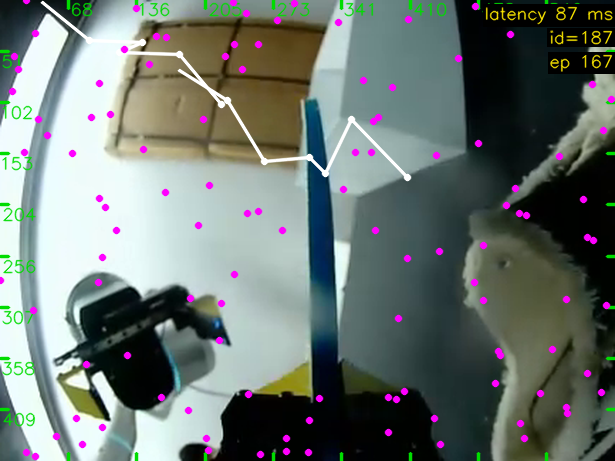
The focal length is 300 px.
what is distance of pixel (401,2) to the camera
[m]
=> 0.278 m
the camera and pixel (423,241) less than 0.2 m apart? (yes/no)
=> No
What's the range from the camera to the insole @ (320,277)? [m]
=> 0.096 m
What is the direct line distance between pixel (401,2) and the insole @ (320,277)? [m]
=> 0.365 m
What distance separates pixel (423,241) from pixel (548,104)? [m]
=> 0.228 m
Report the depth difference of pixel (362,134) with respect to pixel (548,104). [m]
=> 0.133 m
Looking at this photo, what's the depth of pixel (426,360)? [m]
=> 0.301 m
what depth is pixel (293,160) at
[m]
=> 1.360 m
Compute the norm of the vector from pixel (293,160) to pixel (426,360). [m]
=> 1.175 m
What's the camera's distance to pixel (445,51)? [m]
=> 0.284 m
